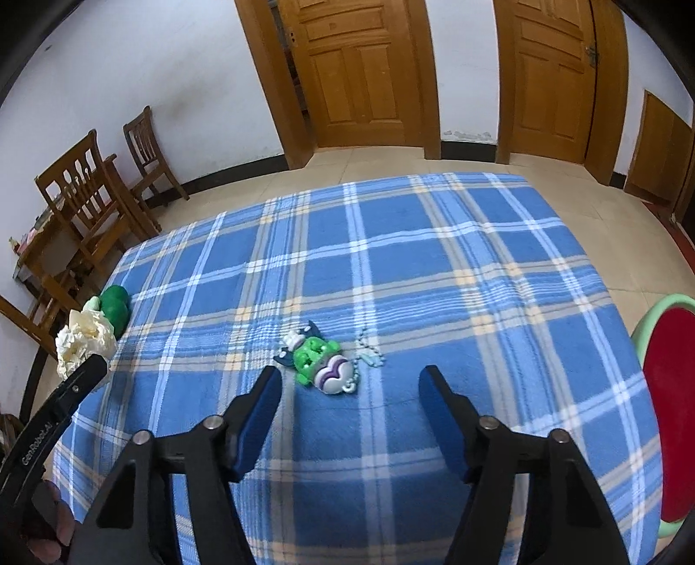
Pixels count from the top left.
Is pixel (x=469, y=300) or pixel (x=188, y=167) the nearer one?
Pixel (x=469, y=300)

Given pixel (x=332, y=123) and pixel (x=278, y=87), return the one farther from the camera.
Pixel (x=332, y=123)

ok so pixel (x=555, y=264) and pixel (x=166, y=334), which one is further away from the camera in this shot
Pixel (x=166, y=334)

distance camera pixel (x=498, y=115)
1.056 meters

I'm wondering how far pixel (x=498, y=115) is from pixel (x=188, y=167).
2.200 meters

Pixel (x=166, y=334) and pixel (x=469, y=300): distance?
0.230 meters

